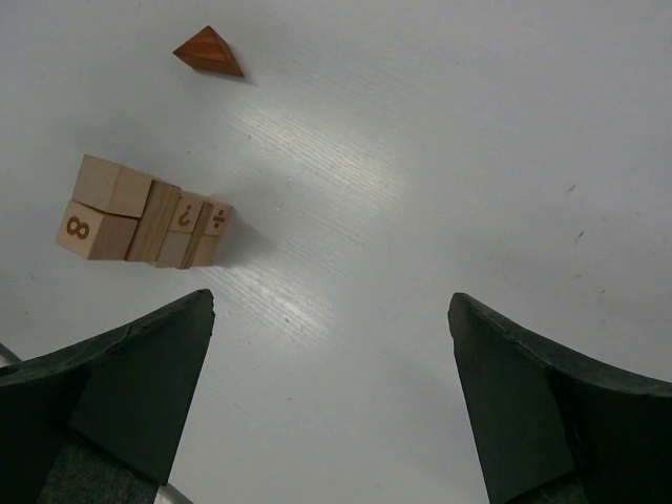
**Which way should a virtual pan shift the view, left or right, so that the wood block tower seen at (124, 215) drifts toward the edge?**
right

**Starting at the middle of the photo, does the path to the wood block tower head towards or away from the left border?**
towards

